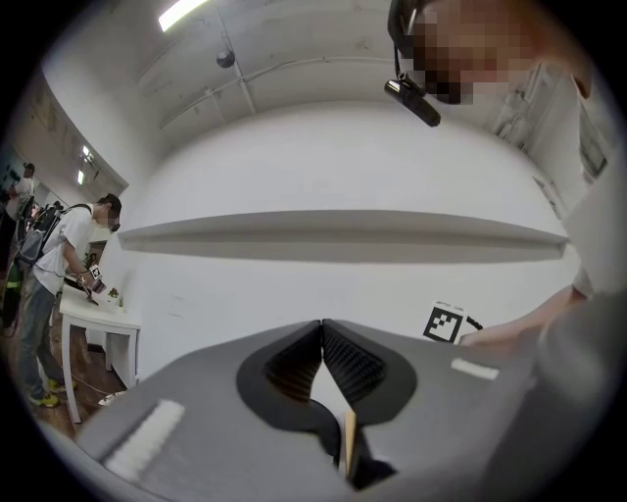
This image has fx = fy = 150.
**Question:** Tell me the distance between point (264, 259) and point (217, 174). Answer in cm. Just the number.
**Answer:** 67.4

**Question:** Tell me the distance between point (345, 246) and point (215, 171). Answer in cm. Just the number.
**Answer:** 98.2

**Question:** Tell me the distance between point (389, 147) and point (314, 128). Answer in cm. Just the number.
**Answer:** 53.6

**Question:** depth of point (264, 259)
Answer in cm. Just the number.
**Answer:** 67.3

